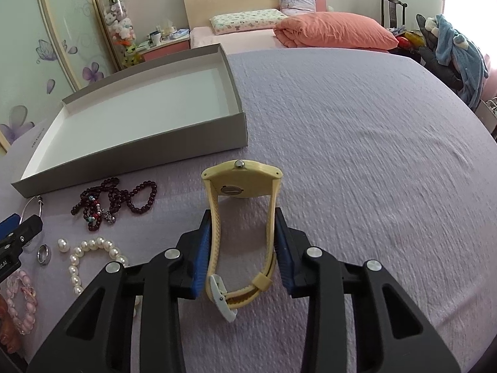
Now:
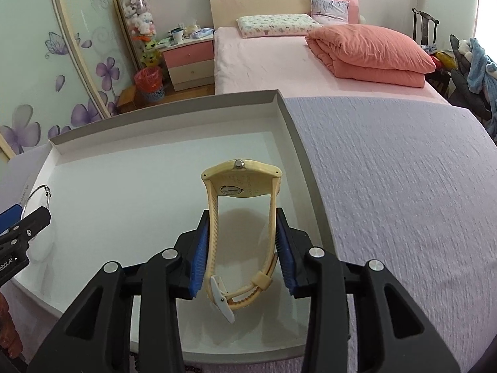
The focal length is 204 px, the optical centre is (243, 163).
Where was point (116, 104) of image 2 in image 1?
hidden
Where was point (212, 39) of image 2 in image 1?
[188, 39]
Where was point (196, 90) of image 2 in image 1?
hidden
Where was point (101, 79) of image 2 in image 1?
[87, 82]
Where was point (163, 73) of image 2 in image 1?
hidden
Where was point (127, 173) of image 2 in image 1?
[124, 103]
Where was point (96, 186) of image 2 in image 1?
[101, 115]
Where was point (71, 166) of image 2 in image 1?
[80, 115]
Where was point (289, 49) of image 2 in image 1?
[258, 40]
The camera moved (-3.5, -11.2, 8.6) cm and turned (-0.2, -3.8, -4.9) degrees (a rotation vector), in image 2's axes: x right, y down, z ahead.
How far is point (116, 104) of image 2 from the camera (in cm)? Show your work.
Match in image 1: hidden, so can't triangulate
Depth by eye ≈ 137.3 cm
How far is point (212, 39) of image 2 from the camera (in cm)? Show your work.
Match in image 1: (188, 39)
Lens distortion: too large to triangulate
Depth by eye ≈ 139.3 cm
